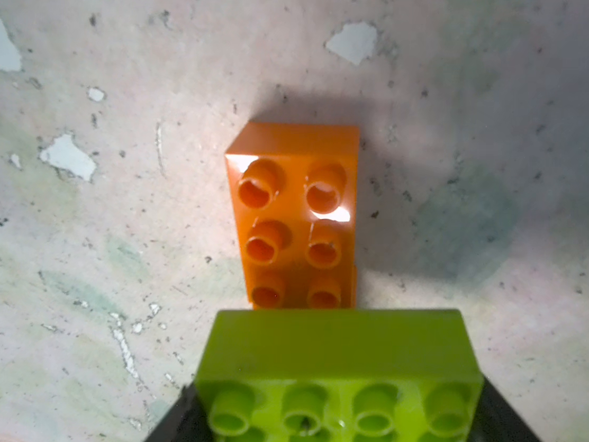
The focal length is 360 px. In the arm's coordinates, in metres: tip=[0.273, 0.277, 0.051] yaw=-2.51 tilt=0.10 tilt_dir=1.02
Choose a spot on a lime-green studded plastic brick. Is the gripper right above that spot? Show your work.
Lime-green studded plastic brick: pixel (340, 350)
Going straight down, the gripper lands at: (331, 386)
Offset right in the picture ≈ 0.002 m
Offset up in the picture ≈ 0.025 m
Picture right, in the arm's axes = (cos(yaw), sin(yaw)) = (cos(-2.51), sin(-2.51)) = (-0.807, -0.590)
Picture up, in the arm's axes = (-sin(yaw), cos(yaw)) = (0.590, -0.807)
Move = offset right × picture right + offset up × picture up = 0.002 × (-0.807, -0.590) + 0.025 × (0.590, -0.807) = (0.013, -0.021) m
Goal = tip + move = (0.273, 0.277) + (0.013, -0.021) = (0.286, 0.256) m
Distance to move = √(0.013² + (-0.021)²) = 0.025 m
Lined up (within 0.02 m)? 0.025 ≥ 0.02, so no
